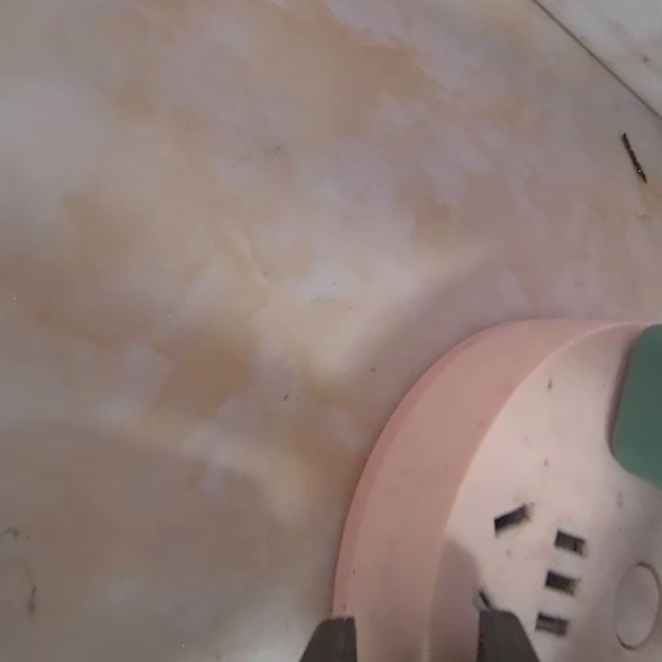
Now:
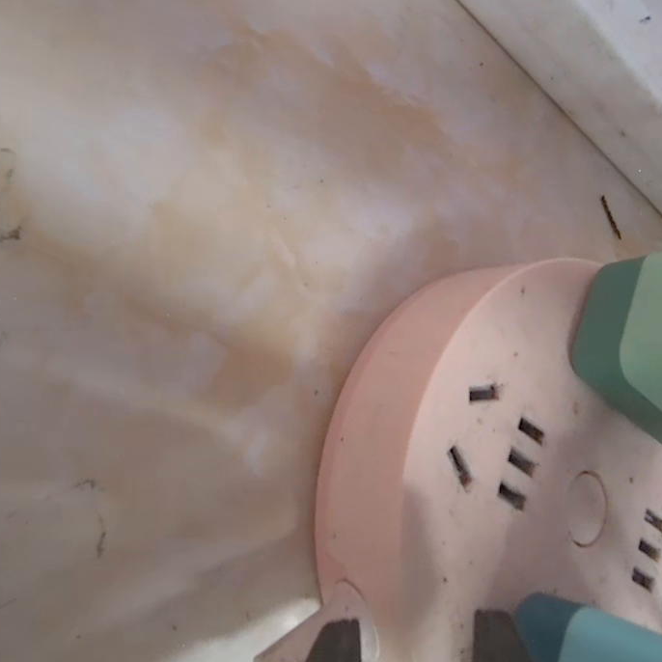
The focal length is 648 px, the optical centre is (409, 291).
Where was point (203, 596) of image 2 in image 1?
[162, 642]
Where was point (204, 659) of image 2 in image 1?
out of view
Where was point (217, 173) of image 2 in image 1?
[145, 150]
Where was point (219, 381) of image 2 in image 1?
[165, 398]
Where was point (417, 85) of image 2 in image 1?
[392, 20]
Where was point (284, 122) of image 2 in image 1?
[226, 80]
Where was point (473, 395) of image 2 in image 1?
moved
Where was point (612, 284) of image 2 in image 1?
moved
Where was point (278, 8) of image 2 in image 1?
out of view
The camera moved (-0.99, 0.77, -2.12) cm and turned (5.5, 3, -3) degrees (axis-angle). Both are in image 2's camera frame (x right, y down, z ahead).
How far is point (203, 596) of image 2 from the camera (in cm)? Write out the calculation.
Same point in image 1: (162, 642)
Lens distortion: small, but non-square pixels can throw off triangulation
Depth by eye ≈ 11.4 cm
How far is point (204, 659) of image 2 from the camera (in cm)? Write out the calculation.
Same point in image 1: out of view, so can't triangulate
Depth by eye ≈ 11.4 cm
